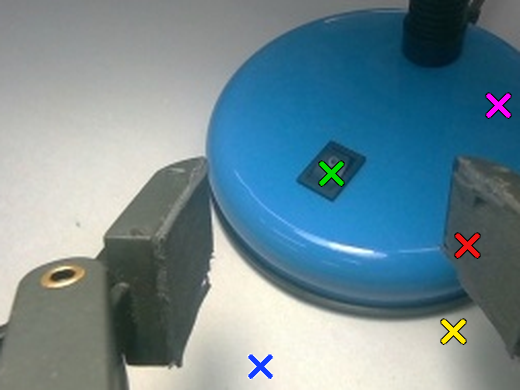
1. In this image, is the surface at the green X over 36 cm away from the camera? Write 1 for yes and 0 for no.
0
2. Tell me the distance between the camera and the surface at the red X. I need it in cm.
The depth is 9.3 cm.
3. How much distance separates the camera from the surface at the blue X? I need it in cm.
Looks like 14.6 cm.
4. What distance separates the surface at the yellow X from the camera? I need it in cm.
Estimated at 14.1 cm.
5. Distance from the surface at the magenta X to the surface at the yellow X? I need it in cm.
Just about 8.4 cm.
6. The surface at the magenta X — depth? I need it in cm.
Depth: 15.8 cm.
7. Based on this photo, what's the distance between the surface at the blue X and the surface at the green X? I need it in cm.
I get 6.9 cm.
